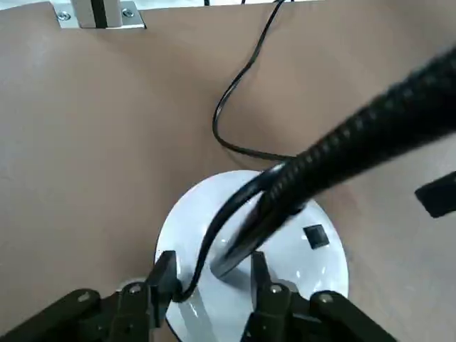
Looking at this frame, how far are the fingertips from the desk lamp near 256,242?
From the end effector fingertips to the desk lamp near 256,242 it is 6.4 cm.

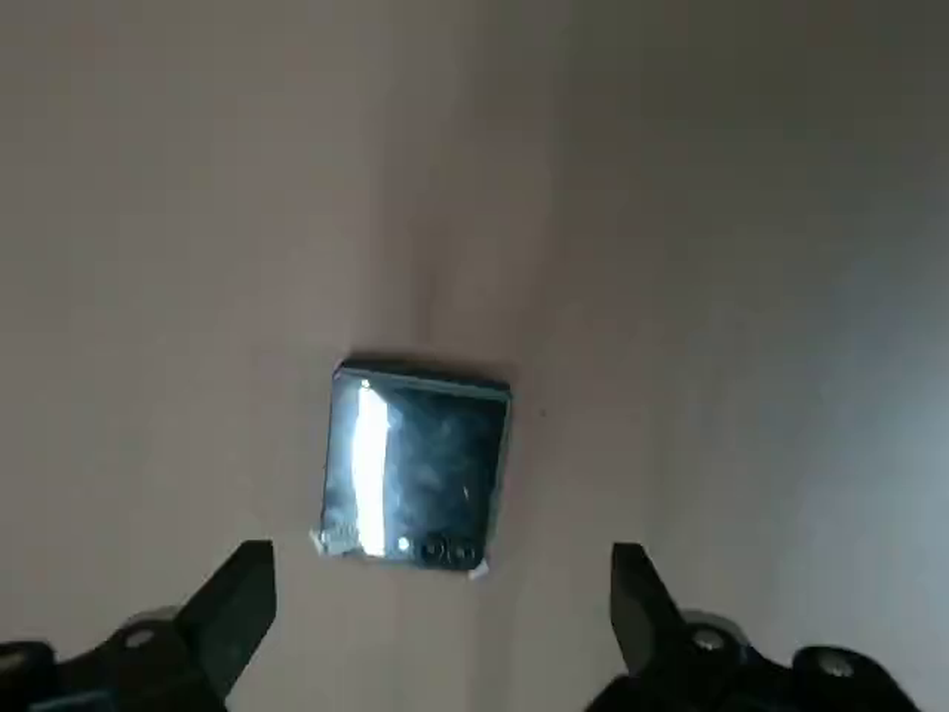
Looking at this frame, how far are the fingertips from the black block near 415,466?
From the end effector fingertips to the black block near 415,466 it is 8.8 cm.

